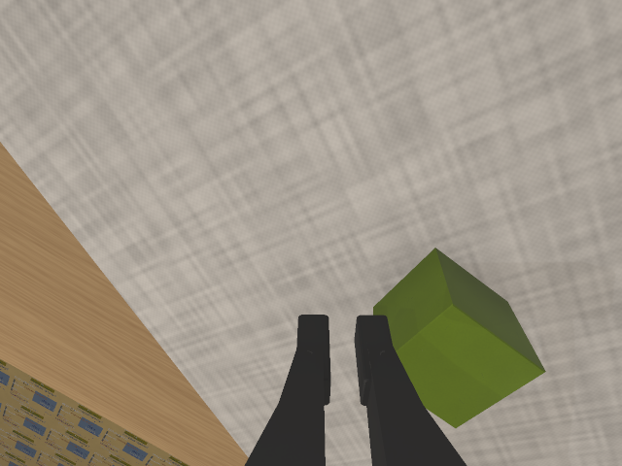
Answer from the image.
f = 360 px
(1) am I lined up on the cube at column 457, row 340 to within 20 millimeters
Solution: no
(2) To center the gripper on the surface at column 451, row 132, go left or right?
Solution: right
(3) Can you confirm the jaws are lined up with the surface at column 419, row 314 to within 22 millimeters?
Solution: no
